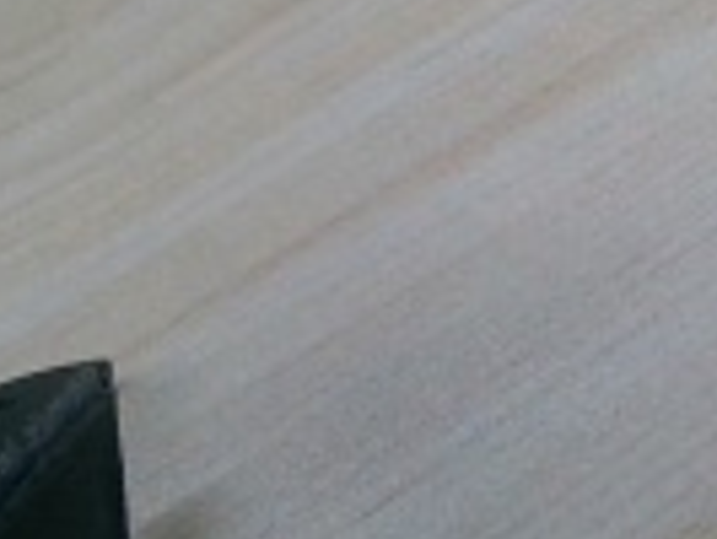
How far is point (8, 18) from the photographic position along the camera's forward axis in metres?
0.147

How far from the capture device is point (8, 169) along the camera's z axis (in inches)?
5.35

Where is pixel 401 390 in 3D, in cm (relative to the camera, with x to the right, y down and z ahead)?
(0.5, 1.2, 11.7)

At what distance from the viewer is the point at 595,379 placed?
11.6 centimetres

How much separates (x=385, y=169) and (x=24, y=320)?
41 mm

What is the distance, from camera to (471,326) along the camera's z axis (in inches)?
4.74

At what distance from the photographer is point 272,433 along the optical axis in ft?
0.382

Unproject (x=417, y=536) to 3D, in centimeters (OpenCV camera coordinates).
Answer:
(0.6, 2.5, 10.9)

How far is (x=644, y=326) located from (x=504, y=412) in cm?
1.7

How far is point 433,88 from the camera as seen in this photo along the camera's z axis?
0.137 m

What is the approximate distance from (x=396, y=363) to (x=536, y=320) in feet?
0.050

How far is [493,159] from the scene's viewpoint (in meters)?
0.131

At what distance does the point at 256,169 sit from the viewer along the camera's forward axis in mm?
133

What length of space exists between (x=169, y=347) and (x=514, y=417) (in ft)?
0.118

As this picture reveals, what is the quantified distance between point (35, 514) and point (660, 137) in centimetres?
8.2

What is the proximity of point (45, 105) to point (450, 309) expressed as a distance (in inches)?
2.12

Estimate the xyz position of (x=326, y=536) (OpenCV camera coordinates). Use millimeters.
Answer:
(-3, 25, 110)

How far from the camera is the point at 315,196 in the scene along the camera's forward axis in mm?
130
